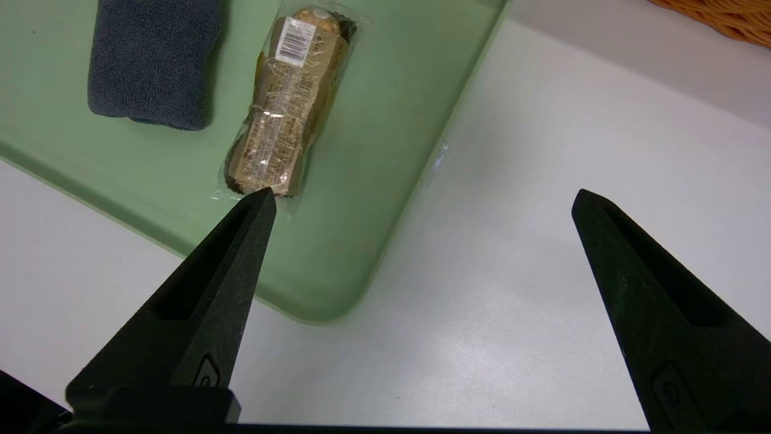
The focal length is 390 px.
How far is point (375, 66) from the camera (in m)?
0.249
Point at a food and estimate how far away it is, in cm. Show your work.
Pixel: (301, 64)
Edges: (254, 92), (325, 115)
Size in the image = sqrt((325 - 254)**2 + (115 - 92)**2) = 75 px
True size ~ 4.2 cm
Distance = focal length * true size / size in the image = 390 * 4.2 / 75 = 21.8 cm
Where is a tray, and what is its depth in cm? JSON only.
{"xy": [137, 169], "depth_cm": 26.5}
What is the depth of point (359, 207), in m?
0.250
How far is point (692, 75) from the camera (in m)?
0.232
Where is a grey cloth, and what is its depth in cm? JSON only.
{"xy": [153, 34], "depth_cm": 21.4}
